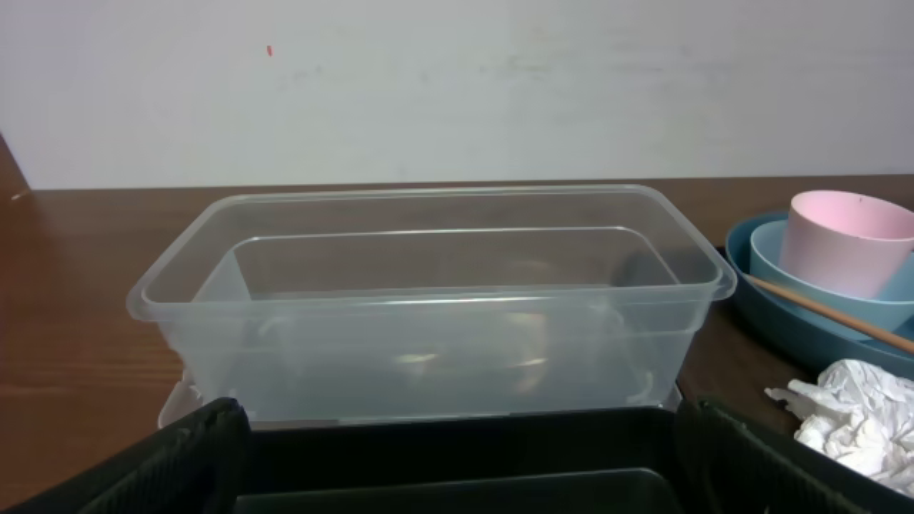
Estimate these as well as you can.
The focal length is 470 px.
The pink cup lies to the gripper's right.
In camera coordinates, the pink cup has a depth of 29.7cm.
